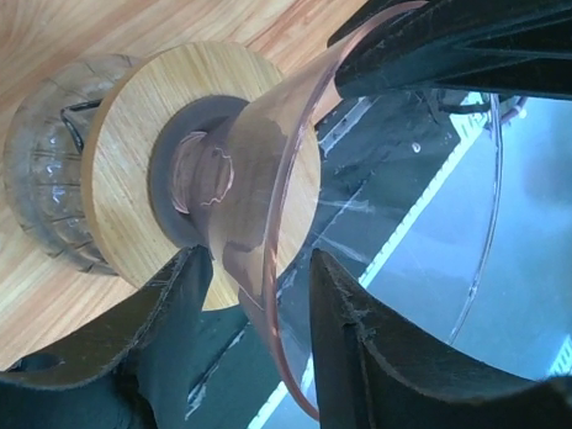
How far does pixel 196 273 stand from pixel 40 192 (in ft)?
0.426

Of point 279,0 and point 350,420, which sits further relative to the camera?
point 279,0

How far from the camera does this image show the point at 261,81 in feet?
0.662

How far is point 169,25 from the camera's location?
0.949ft

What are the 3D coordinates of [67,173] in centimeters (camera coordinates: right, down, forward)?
(-9.3, -1.8, 22.2)

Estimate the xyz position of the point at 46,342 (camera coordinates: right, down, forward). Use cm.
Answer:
(-12.3, 6.5, 26.8)

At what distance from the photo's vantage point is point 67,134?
230mm

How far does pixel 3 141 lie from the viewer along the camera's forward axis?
0.796 ft

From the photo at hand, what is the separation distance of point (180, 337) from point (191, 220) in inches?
3.29

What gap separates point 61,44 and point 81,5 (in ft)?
0.076

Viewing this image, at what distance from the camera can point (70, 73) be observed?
0.241m

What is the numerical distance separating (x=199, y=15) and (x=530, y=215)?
426 millimetres

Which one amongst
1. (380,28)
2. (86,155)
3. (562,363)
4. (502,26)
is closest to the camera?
(502,26)

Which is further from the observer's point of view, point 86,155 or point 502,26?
point 86,155

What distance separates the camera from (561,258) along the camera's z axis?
634 mm

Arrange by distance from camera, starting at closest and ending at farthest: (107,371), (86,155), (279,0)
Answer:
1. (107,371)
2. (86,155)
3. (279,0)

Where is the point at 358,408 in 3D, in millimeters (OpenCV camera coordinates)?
(11, 29, 81)

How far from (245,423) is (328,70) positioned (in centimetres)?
27.8

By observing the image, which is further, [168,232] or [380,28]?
[168,232]

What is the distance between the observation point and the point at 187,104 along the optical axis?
0.600ft

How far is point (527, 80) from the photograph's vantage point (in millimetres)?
151

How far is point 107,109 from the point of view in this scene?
16.6cm

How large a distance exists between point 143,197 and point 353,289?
9.3 cm
